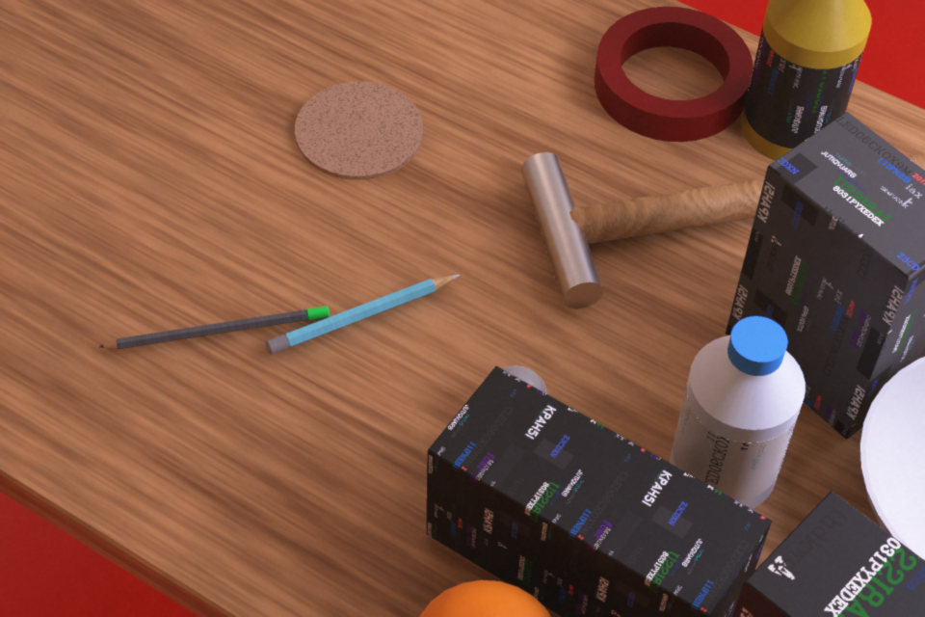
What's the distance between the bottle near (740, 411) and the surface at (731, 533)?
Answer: I'd say 7.2 centimeters.
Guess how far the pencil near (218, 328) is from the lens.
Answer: 104.2 centimeters.
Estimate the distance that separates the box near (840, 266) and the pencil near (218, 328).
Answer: That's roughly 37.9 centimeters.
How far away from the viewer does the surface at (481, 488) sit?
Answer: Around 88.7 centimeters.
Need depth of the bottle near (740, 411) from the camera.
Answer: It's 90.5 centimeters away.
